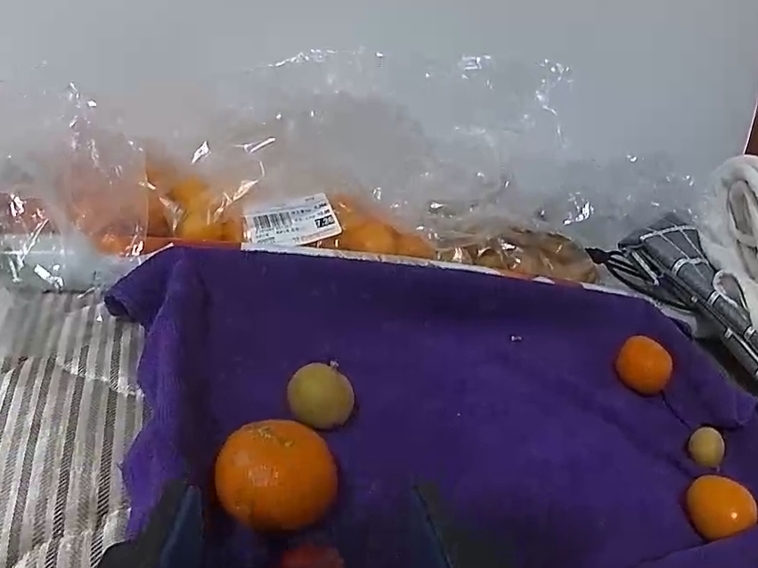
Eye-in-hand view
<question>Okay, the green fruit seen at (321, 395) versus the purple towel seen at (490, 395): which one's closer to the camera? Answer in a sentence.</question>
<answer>Comparing how far the green fruit seen at (321, 395) and the purple towel seen at (490, 395) are from the camera, the nearer is the green fruit.</answer>
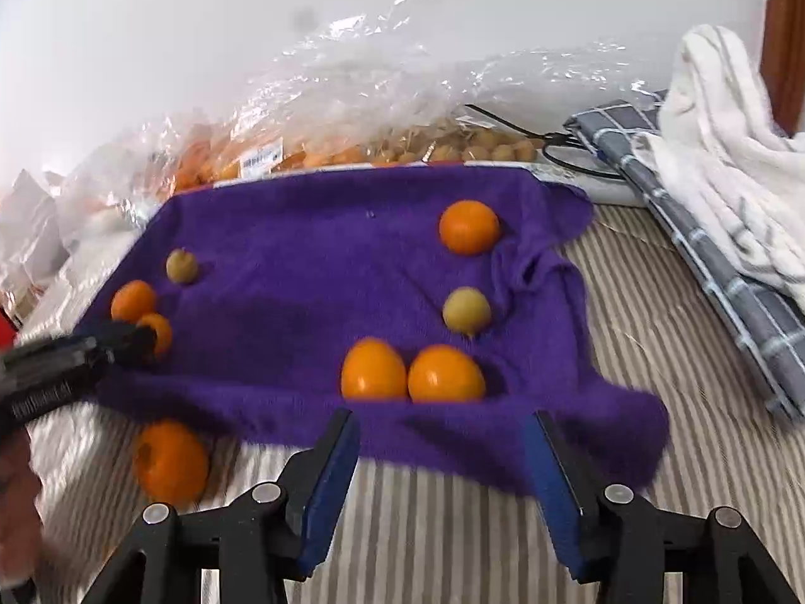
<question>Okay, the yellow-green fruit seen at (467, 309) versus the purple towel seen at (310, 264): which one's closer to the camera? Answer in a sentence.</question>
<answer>Comparing how far the yellow-green fruit seen at (467, 309) and the purple towel seen at (310, 264) are from the camera, the nearer is the yellow-green fruit.</answer>
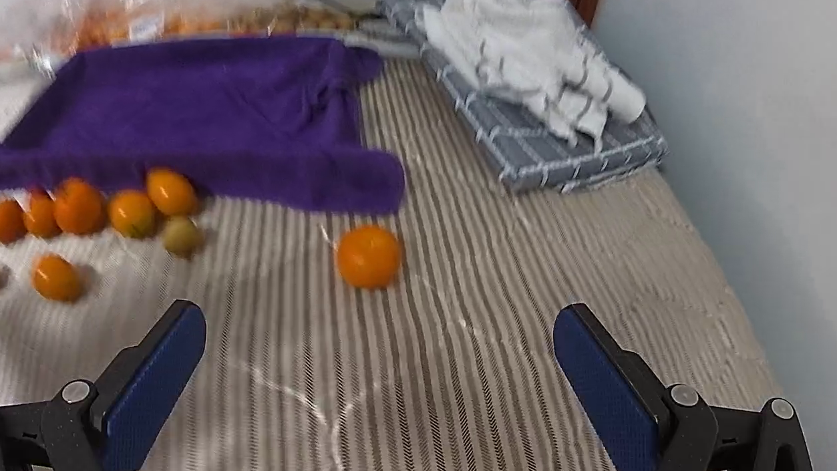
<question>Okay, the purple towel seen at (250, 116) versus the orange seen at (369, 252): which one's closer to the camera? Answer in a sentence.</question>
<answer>Comparing how far the purple towel seen at (250, 116) and the orange seen at (369, 252) are from the camera, the nearer is the orange.</answer>
